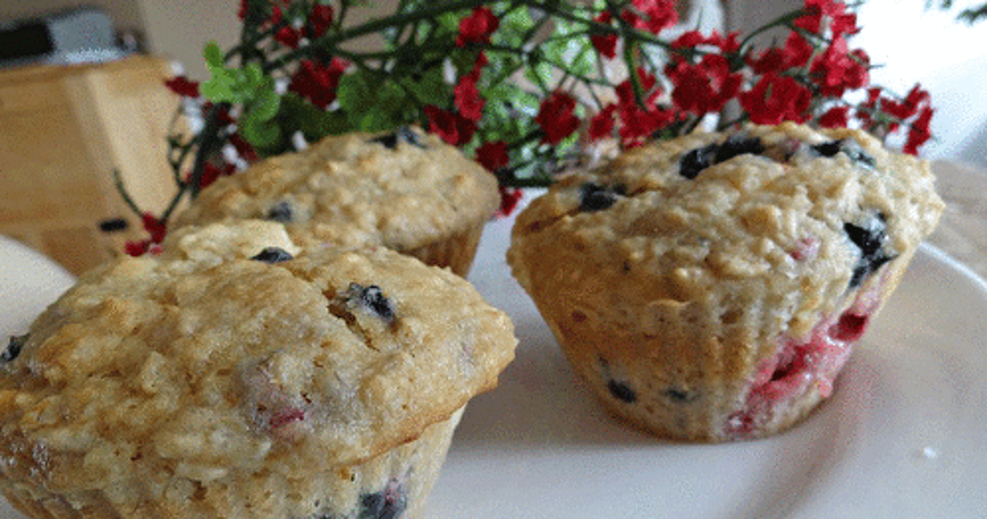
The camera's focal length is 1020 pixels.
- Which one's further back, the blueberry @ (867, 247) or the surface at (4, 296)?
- The surface at (4, 296)
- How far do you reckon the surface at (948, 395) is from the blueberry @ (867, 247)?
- 0.029 m
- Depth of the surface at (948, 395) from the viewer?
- 0.170 m
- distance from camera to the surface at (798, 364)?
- 0.173 m
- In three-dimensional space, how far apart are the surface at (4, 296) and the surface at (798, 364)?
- 0.154 m
